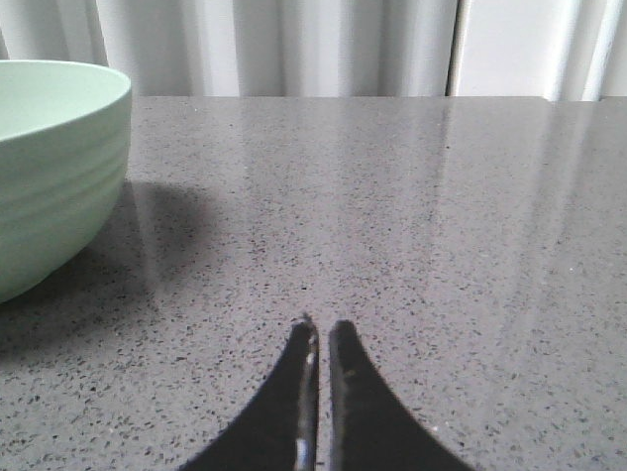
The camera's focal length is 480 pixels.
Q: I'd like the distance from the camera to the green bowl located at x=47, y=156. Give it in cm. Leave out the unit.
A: 19.3
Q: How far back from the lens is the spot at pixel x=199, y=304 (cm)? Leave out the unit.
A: 24.9
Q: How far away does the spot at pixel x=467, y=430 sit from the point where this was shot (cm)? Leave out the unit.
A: 18.2
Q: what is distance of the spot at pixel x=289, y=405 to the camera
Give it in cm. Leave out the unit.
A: 7.9
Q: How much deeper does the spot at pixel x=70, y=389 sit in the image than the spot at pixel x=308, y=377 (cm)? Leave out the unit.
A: 11.3
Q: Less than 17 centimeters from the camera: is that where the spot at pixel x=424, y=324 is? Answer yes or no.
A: No
